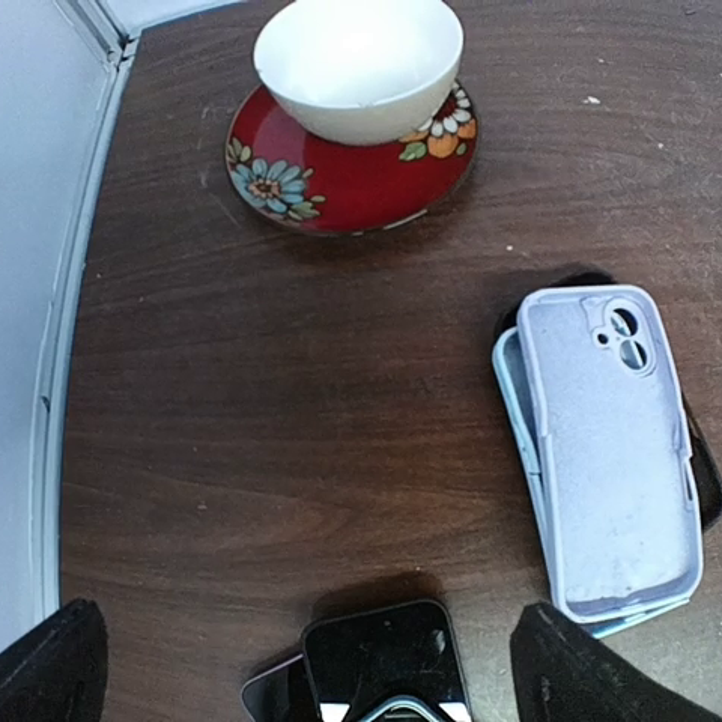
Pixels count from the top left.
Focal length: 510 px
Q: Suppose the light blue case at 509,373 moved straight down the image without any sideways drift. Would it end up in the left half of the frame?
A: no
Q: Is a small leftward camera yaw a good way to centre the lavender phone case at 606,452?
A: no
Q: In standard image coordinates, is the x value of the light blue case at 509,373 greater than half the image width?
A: yes
